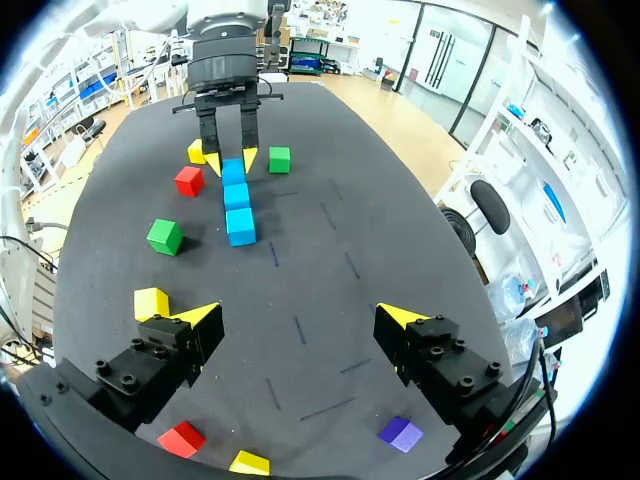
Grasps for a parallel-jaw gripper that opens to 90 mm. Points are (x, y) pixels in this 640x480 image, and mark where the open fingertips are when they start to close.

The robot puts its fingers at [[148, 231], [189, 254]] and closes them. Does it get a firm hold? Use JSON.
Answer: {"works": true}

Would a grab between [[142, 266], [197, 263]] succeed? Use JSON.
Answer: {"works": false, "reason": "misses"}

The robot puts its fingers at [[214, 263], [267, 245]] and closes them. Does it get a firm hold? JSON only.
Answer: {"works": false, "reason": "slips"}

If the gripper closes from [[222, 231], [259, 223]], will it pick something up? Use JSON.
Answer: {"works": true}

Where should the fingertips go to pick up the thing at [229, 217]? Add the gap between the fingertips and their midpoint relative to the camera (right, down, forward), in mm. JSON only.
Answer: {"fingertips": [[221, 235], [263, 228]], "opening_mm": 51, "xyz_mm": [-76, -2, 240]}

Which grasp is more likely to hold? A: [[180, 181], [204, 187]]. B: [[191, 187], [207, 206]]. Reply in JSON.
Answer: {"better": "A", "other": "finger_hits_object"}

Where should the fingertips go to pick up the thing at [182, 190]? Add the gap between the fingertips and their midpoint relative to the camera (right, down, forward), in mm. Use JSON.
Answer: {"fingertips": [[172, 202], [205, 169]], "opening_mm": 76, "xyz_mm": [-172, -71, 270]}

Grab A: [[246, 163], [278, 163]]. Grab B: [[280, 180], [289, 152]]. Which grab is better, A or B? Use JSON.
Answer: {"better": "B", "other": "finger_hits_object"}

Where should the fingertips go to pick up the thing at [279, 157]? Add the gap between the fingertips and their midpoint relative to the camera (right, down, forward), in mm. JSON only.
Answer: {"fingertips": [[262, 163], [295, 164]], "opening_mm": 51, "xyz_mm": [-43, -108, 315]}

